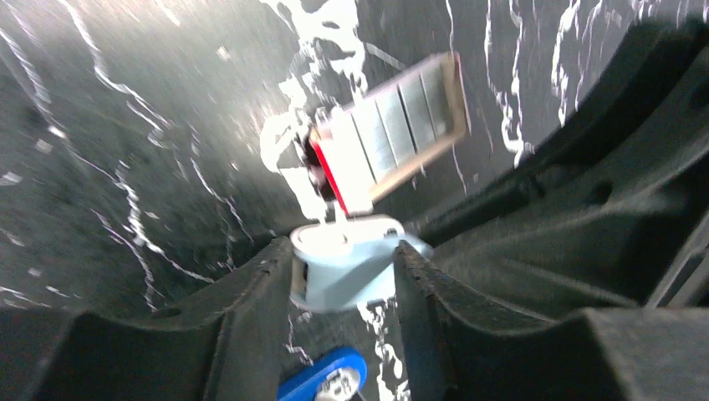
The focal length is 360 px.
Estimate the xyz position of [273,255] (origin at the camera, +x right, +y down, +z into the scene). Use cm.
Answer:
(-2.5, 1.7, 12.0)

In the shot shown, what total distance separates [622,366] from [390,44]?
0.490 feet

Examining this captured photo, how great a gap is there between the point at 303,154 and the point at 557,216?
96 millimetres

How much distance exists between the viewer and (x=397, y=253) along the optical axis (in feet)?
0.444

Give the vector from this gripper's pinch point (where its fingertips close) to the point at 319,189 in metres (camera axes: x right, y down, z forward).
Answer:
(-0.010, -0.024, 0.009)

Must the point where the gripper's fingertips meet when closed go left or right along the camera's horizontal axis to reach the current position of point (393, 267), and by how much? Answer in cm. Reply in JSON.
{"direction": "right", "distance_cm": 2.1}

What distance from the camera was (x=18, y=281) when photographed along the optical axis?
109 millimetres

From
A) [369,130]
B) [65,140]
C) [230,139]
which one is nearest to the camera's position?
[65,140]

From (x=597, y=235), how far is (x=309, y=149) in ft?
0.357

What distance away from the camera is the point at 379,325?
210 millimetres

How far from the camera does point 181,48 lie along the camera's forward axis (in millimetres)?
114

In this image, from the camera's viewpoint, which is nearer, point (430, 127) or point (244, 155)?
point (244, 155)

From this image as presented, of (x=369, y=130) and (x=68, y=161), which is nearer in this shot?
(x=68, y=161)

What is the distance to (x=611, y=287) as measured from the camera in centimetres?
12.5

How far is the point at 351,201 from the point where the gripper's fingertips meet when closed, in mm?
20

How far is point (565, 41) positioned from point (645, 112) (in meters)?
0.131

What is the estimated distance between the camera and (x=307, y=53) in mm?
136

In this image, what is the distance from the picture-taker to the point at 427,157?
6.85 inches

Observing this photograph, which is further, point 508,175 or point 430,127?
point 430,127

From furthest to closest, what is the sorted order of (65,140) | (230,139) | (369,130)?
(369,130) → (230,139) → (65,140)

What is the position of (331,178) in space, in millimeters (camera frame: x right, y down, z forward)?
(-7, -10, 144)

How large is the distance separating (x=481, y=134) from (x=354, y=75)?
0.305 feet

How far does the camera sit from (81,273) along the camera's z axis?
118mm

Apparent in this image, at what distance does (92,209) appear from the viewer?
114mm

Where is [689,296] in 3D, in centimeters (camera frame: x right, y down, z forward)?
(11.0, 3.0, 11.5)

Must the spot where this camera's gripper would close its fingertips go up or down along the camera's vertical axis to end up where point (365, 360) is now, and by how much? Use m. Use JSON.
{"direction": "down", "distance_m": 0.075}
